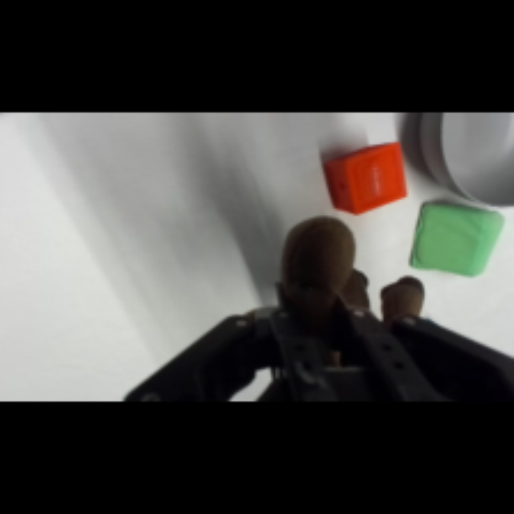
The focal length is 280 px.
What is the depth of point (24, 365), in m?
0.327
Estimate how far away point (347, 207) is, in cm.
28.7
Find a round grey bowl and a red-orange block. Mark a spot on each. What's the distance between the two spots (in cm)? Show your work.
Round grey bowl: pixel (471, 154), depth ≈ 31.9 cm
Red-orange block: pixel (359, 182), depth ≈ 26.7 cm
Difference across the image ≈ 15.6 cm
Depth difference = 31.9 - 26.7 = 5.2 cm
Total distance = √(difference across the image² + depth difference²) = √(15.6² + 5.2²) = 16.4 cm
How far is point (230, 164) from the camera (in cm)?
29.3
